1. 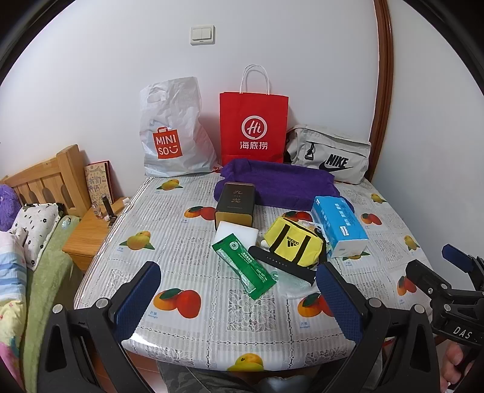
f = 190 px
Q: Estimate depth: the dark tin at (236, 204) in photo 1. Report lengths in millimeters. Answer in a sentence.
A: The z-distance from the camera to the dark tin at (236, 204) in photo 1 is 392 millimetres.
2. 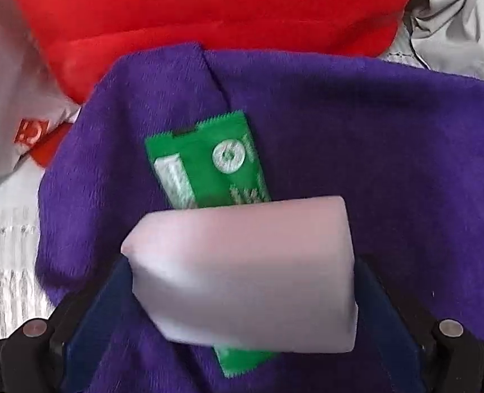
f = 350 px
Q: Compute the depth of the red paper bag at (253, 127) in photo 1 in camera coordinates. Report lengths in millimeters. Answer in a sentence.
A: The camera sees the red paper bag at (253, 127) in photo 1 at a depth of 576 millimetres.
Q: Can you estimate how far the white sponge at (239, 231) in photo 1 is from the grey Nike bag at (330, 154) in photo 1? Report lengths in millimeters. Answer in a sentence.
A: The vector from the grey Nike bag at (330, 154) in photo 1 to the white sponge at (239, 231) in photo 1 has a length of 464 millimetres.
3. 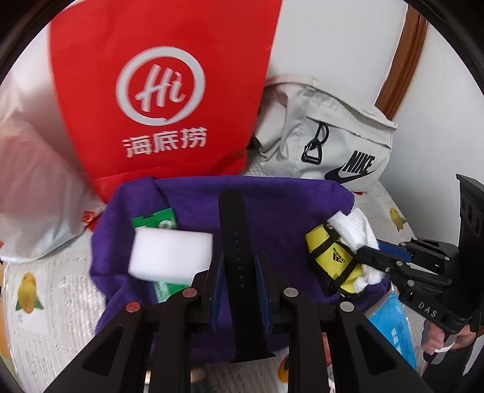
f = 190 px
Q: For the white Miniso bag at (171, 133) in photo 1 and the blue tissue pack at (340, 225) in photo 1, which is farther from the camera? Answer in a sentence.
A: Of the pair the white Miniso bag at (171, 133) in photo 1 and the blue tissue pack at (340, 225) in photo 1, the one farther out is the white Miniso bag.
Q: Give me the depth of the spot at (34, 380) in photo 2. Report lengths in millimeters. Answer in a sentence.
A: Judging by eye, the spot at (34, 380) in photo 2 is 55 millimetres from the camera.
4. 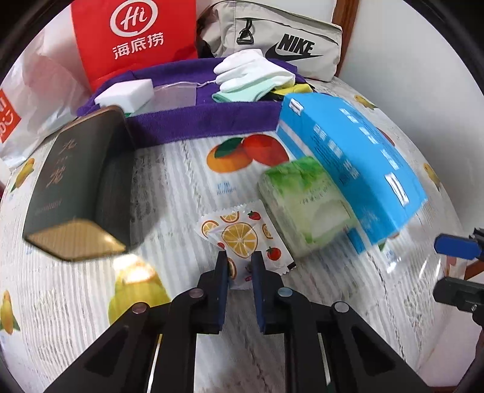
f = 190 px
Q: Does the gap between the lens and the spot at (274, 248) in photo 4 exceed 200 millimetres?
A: No
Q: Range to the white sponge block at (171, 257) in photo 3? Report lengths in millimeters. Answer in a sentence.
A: Along the camera's viewing axis, the white sponge block at (171, 257) in photo 3 is 162 millimetres out.
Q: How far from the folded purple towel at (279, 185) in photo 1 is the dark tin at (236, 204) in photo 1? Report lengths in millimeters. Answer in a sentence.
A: Taking depth into account, the dark tin at (236, 204) in photo 1 and the folded purple towel at (279, 185) in photo 1 are 241 millimetres apart.
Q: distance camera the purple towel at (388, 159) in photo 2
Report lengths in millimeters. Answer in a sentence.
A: Seen from the camera, the purple towel at (388, 159) in photo 2 lies at a depth of 199 millimetres.
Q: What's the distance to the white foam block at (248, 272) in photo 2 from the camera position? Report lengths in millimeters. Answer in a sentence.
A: The camera is separated from the white foam block at (248, 272) in photo 2 by 107 millimetres.
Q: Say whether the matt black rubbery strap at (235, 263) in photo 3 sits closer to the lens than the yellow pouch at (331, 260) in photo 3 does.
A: Yes
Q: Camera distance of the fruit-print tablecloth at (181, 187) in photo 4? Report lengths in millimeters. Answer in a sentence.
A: The camera depth at the fruit-print tablecloth at (181, 187) in photo 4 is 155 millimetres.
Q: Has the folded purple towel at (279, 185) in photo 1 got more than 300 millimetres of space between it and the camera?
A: Yes
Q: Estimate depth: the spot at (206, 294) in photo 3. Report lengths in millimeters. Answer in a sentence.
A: The distance between the camera and the spot at (206, 294) in photo 3 comes out to 79 millimetres.
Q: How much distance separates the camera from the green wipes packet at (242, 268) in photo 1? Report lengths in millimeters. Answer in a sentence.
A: The depth of the green wipes packet at (242, 268) in photo 1 is 318 millimetres.
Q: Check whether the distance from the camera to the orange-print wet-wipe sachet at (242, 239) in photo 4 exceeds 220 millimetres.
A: No
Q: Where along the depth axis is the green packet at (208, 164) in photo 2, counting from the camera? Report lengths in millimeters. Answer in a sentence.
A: Relative to the camera, the green packet at (208, 164) in photo 2 sits at a depth of 179 millimetres.
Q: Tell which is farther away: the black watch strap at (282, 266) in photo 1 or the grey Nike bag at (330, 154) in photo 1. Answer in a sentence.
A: Measured from the camera, the farther of the black watch strap at (282, 266) in photo 1 and the grey Nike bag at (330, 154) in photo 1 is the grey Nike bag.
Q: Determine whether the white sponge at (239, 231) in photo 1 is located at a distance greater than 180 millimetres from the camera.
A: Yes
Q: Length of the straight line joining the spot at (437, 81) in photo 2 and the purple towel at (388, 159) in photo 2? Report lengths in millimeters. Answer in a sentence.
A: The distance separating the spot at (437, 81) in photo 2 and the purple towel at (388, 159) in photo 2 is roughly 64 millimetres.
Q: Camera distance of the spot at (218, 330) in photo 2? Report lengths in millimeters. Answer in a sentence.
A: The camera depth at the spot at (218, 330) in photo 2 is 122 millimetres.
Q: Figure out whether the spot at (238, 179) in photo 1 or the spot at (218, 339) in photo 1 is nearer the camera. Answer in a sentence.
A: Comparing how far the spot at (218, 339) in photo 1 and the spot at (238, 179) in photo 1 are from the camera, the nearer is the spot at (218, 339) in photo 1.
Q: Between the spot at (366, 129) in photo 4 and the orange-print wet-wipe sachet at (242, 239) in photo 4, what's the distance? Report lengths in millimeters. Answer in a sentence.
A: A string stretched from the spot at (366, 129) in photo 4 to the orange-print wet-wipe sachet at (242, 239) in photo 4 would measure 149 millimetres.
